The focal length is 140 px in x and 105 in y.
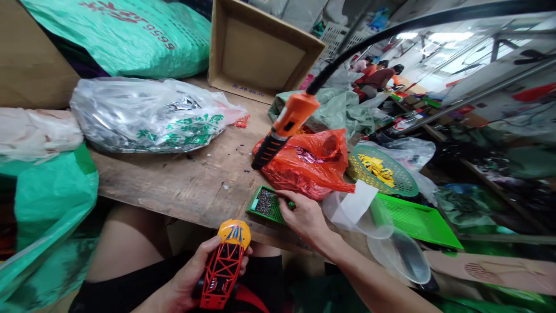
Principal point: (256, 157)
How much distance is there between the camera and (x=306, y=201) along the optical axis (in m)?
0.272

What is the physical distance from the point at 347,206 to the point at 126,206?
56.1 centimetres

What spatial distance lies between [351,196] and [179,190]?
0.464 meters

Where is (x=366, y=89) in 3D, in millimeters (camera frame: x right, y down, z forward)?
(2040, -1677, 2563)

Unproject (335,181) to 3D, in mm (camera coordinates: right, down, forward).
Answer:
(214, 85, 372)

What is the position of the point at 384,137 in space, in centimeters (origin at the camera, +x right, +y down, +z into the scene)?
(80.6, -16.8, 87.0)

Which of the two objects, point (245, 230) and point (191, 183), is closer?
point (245, 230)

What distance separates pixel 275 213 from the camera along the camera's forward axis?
0.339 metres

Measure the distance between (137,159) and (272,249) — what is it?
480 millimetres

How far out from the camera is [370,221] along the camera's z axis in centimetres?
44.7

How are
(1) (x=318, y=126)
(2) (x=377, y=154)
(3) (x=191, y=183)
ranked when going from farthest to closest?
(2) (x=377, y=154)
(1) (x=318, y=126)
(3) (x=191, y=183)

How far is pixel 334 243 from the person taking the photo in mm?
241

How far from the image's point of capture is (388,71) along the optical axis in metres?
2.530

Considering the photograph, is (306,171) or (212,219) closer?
(212,219)

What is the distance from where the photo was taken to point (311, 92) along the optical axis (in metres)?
0.140

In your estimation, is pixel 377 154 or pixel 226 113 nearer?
pixel 226 113

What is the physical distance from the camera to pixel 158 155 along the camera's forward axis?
0.358 m

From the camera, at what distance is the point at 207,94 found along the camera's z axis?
409 mm

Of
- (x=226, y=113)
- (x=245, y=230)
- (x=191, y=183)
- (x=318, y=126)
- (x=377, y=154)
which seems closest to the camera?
(x=245, y=230)

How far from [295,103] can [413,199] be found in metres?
0.920

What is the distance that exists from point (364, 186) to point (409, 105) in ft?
9.304

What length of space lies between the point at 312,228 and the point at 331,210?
7.65 inches

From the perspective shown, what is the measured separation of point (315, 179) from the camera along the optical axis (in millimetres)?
322
